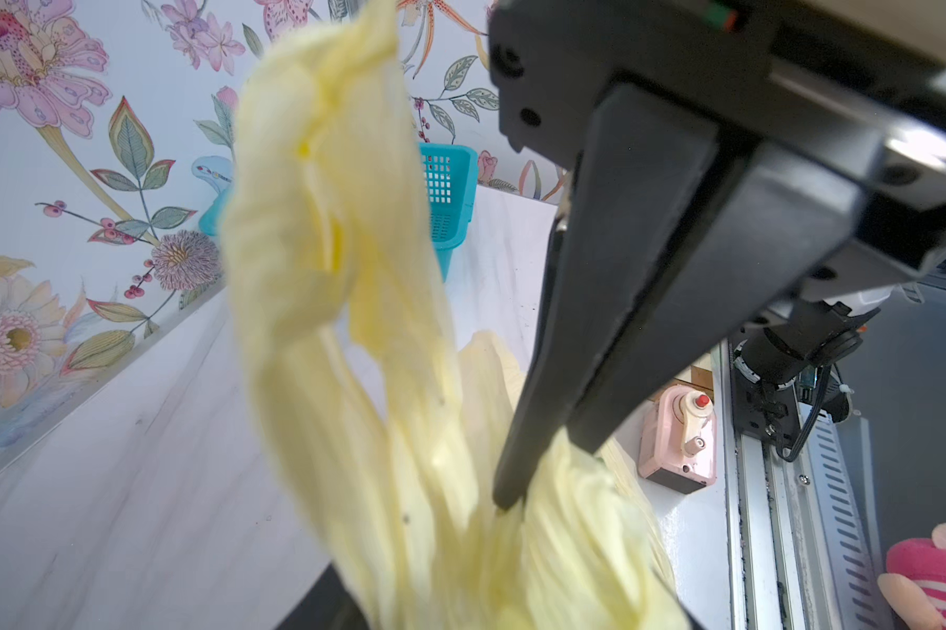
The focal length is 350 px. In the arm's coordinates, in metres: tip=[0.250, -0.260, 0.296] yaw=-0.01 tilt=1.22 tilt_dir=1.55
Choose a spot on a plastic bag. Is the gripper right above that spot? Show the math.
Plastic bag: pixel (374, 500)
Going straight down, the gripper lands at: (481, 611)
Offset right in the picture ≈ -0.024 m
Offset up in the picture ≈ -0.007 m (measured parallel to the ground, though from here the point appears above the landing spot)
Picture right, in the arm's axes = (cos(yaw), sin(yaw)) = (cos(-0.01), sin(-0.01)) = (1.000, -0.010)
Picture up, in the arm's axes = (-sin(yaw), cos(yaw)) = (0.010, 1.000)
Move = offset right × picture right + offset up × picture up = -0.024 × (1.000, -0.010) + (-0.007) × (0.010, 1.000) = (-0.024, -0.007) m
Goal = tip + move = (0.250, -0.260) + (-0.024, -0.007) = (0.226, -0.267) m
Distance to move = √((-0.024)² + (-0.007)²) = 0.025 m
Lined up (within 0.02 m)? 0.025 ≥ 0.02, so no
